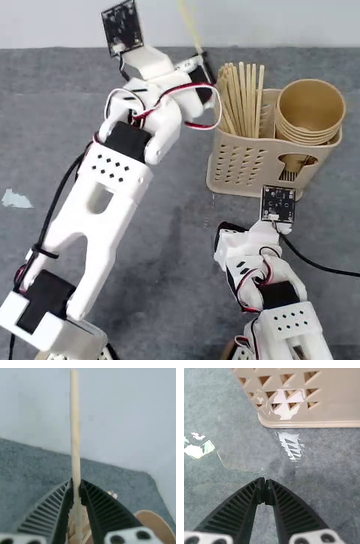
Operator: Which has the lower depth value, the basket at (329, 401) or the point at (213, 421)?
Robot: The basket at (329, 401)
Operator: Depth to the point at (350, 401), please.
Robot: 0.125 m
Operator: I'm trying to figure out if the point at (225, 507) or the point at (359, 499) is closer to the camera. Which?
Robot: The point at (225, 507)
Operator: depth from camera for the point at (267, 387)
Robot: 0.124 m
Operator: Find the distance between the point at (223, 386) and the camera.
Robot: 0.222 m
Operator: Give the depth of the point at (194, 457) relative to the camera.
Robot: 0.197 m
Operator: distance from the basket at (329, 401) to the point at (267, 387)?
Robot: 0.050 m
